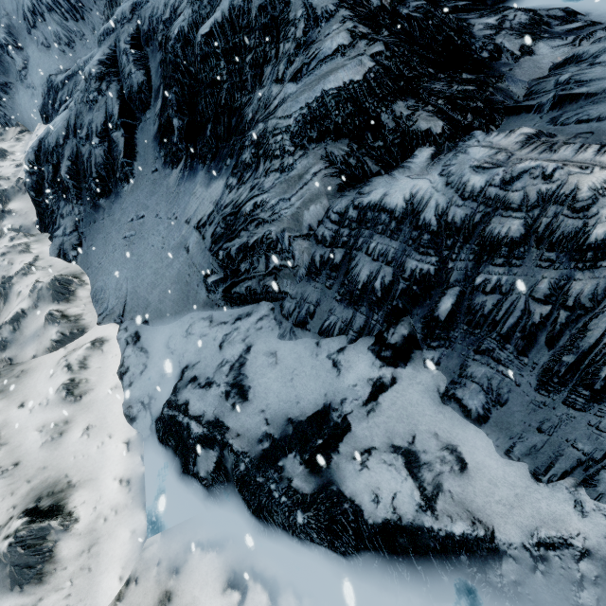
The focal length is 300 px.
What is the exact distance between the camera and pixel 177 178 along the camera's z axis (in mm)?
6582

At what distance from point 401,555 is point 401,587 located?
37 centimetres

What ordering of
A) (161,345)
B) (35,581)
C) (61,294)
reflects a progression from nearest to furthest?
(35,581)
(161,345)
(61,294)

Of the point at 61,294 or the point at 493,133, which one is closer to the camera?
the point at 493,133

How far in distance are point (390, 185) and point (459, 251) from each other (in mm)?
1120

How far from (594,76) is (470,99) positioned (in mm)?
1274

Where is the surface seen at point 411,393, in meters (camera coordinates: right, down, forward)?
(1.19, 0.99, 3.33)

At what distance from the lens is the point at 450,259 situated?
10.2 feet

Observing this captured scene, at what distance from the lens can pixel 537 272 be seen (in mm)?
2713

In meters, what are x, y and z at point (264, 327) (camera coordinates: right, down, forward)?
(-0.59, 0.37, 4.64)

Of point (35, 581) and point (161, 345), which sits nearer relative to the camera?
point (35, 581)

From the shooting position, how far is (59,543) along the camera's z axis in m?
3.80

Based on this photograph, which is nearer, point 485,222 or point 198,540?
point 485,222

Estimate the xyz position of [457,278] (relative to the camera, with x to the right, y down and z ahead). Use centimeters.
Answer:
(158, -25, 309)

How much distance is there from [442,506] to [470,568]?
1.65 ft

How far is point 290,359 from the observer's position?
4238 mm

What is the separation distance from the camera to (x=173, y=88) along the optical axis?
6445 millimetres

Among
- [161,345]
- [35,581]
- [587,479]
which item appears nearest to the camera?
[587,479]

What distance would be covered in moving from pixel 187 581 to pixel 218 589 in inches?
16.2

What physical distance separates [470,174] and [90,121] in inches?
379

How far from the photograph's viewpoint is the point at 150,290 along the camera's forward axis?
6.00 meters

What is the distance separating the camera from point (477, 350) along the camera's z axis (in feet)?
9.95

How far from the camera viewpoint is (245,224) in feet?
15.6
